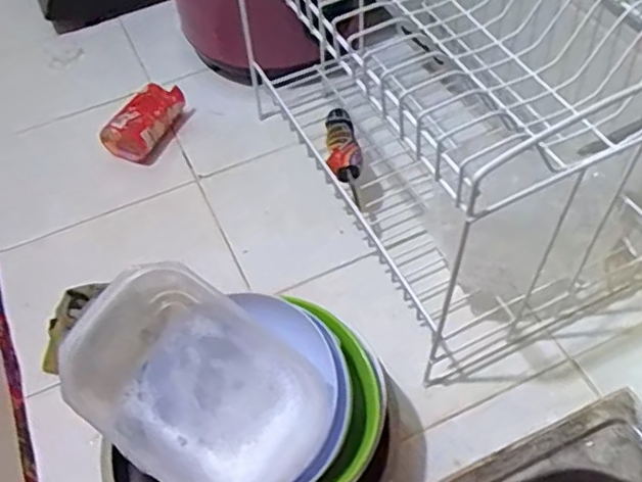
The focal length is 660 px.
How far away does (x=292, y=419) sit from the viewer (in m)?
0.502

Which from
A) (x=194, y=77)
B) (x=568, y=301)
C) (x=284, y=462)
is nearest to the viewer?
(x=284, y=462)

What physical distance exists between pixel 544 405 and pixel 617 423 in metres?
0.066

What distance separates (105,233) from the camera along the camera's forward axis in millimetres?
765

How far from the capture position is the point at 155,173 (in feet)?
2.701

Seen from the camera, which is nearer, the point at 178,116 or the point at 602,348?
the point at 602,348

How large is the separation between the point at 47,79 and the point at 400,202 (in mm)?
608

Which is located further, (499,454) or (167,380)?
(499,454)

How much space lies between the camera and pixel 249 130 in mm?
863

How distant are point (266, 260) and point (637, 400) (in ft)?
1.293

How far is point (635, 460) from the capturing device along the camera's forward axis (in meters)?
0.588

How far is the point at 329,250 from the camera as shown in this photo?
725 millimetres

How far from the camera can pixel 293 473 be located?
467 millimetres

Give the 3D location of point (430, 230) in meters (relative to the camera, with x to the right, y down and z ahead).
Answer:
(0.121, -0.012, 0.727)

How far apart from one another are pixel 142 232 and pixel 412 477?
1.314ft

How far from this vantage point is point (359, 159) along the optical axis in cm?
70.5

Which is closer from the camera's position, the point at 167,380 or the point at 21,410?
the point at 167,380

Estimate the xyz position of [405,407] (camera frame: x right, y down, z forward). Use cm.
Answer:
(7.8, 15.5, 61.7)

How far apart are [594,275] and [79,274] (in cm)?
52.5

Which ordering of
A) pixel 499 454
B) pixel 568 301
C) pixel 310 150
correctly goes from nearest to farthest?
pixel 499 454 → pixel 568 301 → pixel 310 150

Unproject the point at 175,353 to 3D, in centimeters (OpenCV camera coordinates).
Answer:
(-11.4, 8.9, 52.0)

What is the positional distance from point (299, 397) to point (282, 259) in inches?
9.65

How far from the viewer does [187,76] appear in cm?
93.4
